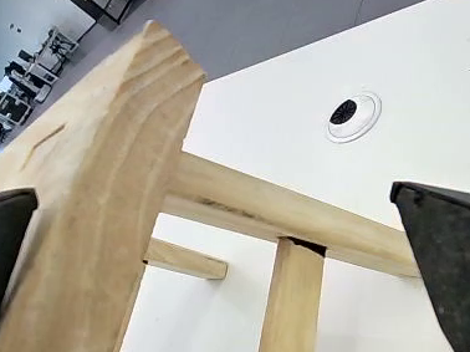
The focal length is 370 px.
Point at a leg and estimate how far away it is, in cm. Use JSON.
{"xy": [282, 335], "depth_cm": 16.0}
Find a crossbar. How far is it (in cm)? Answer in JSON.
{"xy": [270, 210], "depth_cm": 14.6}
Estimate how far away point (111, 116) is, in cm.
9.6
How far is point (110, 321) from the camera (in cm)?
8.4
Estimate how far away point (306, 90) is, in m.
0.442
